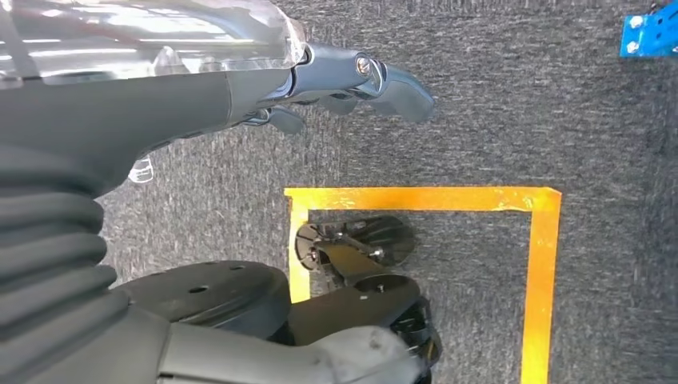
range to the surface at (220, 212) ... 64.7 centimeters
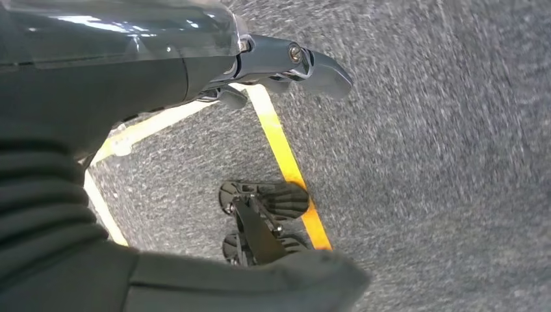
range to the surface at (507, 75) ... 49.3 centimeters
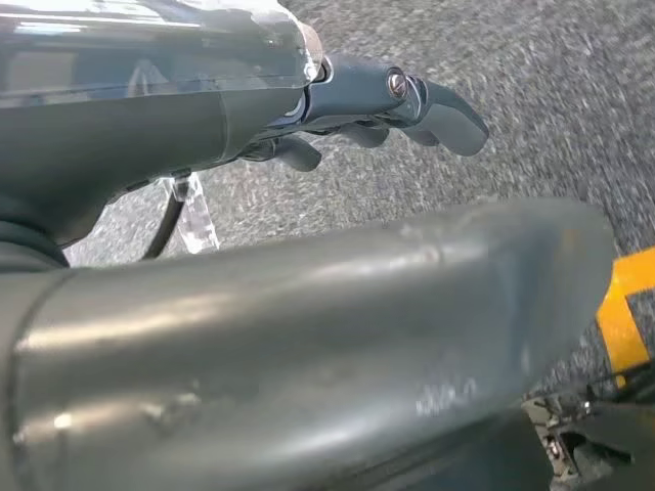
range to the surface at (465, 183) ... 55.9 centimeters
